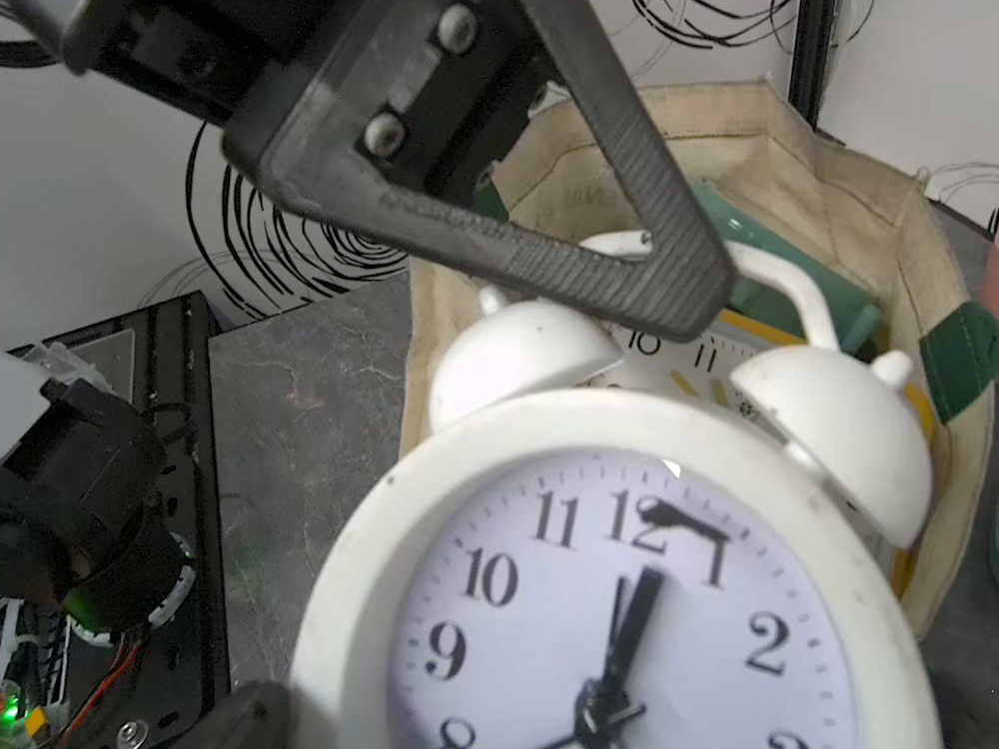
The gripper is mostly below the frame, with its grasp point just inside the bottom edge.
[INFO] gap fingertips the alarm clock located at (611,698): 0.3 inches.
